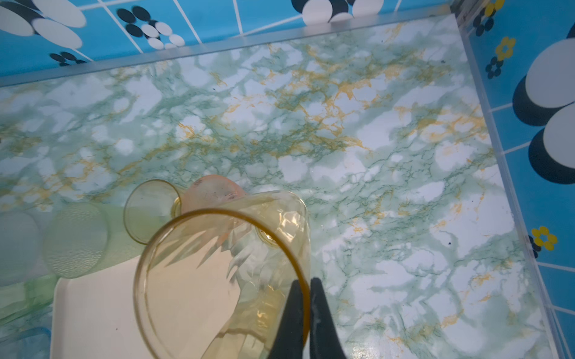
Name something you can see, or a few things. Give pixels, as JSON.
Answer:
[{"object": "pink glass", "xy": [212, 190]}, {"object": "tall yellow glass", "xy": [221, 265]}]

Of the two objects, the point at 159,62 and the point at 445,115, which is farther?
the point at 159,62

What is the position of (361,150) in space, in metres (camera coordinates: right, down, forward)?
(0.116, -0.043, 0.314)

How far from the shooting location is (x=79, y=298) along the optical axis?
31.8 centimetres

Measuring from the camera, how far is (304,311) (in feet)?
0.263

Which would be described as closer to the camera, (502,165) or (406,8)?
(502,165)

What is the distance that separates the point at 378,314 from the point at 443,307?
3.47 inches

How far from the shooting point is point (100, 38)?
0.384m

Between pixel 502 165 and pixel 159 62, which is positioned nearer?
pixel 502 165

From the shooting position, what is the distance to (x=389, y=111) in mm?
319

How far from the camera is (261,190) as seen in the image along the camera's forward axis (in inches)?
12.53

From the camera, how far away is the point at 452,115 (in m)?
0.309

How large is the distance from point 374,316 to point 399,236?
108mm

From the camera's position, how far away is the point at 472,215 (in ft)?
0.935

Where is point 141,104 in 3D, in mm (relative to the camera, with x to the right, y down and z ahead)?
(-248, -120, 359)

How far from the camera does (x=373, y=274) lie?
0.286 metres

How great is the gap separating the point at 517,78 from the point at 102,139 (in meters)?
0.682

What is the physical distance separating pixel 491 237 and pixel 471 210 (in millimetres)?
43
